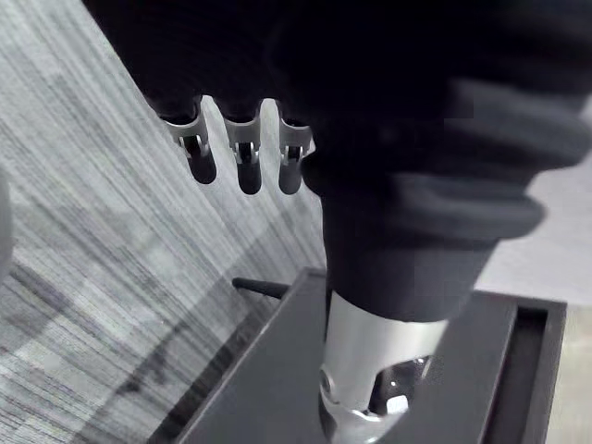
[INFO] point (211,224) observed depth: 67.9 cm
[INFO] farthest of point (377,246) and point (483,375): point (483,375)
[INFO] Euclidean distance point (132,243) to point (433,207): 63.9 cm
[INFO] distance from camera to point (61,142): 48.2 cm
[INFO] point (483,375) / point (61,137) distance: 70.9 cm
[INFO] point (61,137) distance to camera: 48.1 cm
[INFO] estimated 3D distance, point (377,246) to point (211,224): 66.7 cm
